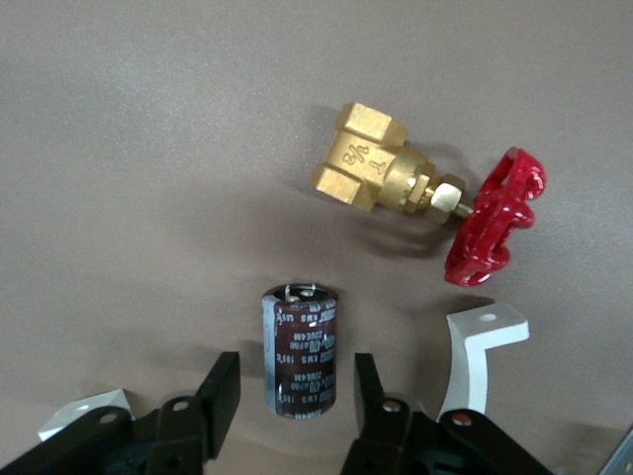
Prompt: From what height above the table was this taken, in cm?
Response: 16.1 cm.

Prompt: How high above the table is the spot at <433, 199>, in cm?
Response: 2.4 cm.

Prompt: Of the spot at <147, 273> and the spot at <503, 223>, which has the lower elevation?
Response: The spot at <147, 273>.

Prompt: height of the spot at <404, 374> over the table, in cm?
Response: 0.0 cm.

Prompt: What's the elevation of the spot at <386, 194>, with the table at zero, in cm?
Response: 2.1 cm.

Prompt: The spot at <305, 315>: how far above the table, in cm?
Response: 2.5 cm.

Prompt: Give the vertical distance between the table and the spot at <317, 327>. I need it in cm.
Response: 2.4 cm.

